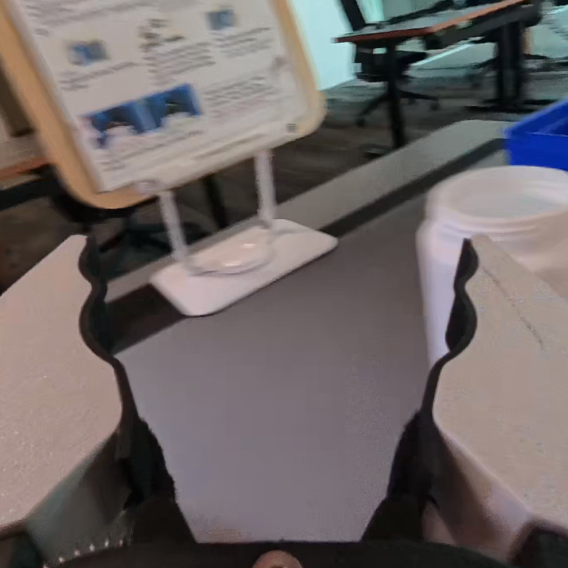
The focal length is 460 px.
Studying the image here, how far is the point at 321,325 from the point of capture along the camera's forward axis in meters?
0.486

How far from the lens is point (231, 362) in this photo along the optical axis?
46.7 cm

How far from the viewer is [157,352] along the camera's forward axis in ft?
1.671

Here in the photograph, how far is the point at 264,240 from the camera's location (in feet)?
2.200

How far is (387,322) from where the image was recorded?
464 mm

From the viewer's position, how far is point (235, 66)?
0.535 meters

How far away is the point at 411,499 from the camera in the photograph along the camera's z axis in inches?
2.43

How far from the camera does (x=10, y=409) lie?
2.91 inches
